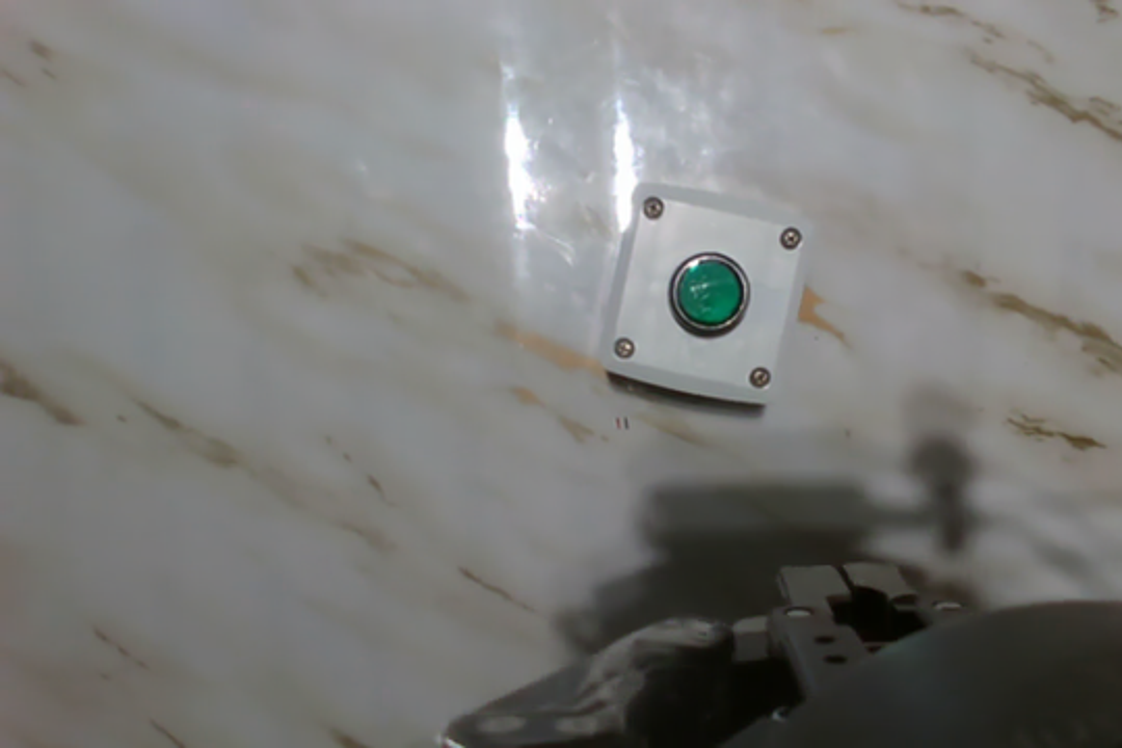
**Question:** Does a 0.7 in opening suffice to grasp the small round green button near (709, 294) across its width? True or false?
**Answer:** False

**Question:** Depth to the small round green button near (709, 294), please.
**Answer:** Its depth is about 34.0 cm.

